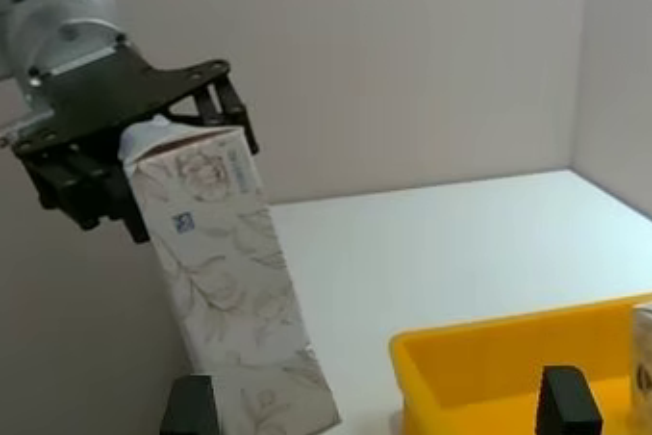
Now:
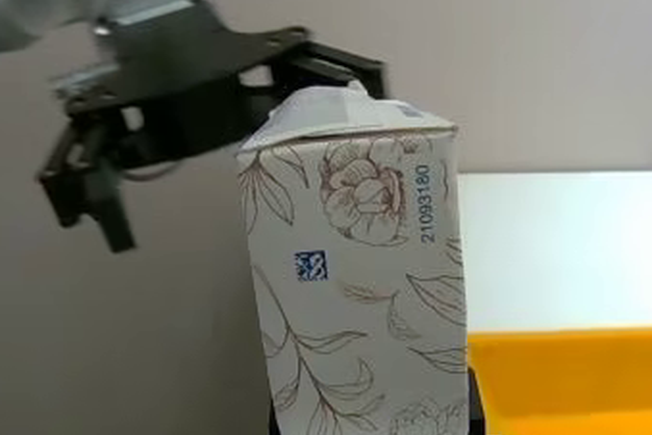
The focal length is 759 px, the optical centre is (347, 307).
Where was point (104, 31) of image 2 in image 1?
[37, 82]
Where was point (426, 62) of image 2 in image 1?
[337, 88]
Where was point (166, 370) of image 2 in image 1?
[118, 415]
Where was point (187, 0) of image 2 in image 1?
[111, 48]
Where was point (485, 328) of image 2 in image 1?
[417, 326]
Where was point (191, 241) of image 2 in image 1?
[129, 284]
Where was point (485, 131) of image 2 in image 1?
[401, 148]
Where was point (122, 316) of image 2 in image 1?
[67, 366]
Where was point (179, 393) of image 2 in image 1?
out of view
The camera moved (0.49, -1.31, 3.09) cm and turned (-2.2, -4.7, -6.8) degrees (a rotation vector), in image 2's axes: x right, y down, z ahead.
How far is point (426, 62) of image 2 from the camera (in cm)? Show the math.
Match in image 1: (337, 88)
Lens distortion: small
With the camera's turn undone = (337, 88) rotated by (2.2, 4.7, 6.8) degrees = (428, 59)
Disparity in y = 59 - 62 = -3 px, too small to triangulate
Depth by eye ≈ 87.1 cm
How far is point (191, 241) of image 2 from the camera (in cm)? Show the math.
Match in image 1: (129, 284)
Lens distortion: small
With the camera's turn undone = (129, 284) rotated by (2.2, 4.7, 6.8) degrees = (200, 234)
Disparity in x = 200 - 191 = 9 px, too small to triangulate
Depth by eye ≈ 95.4 cm
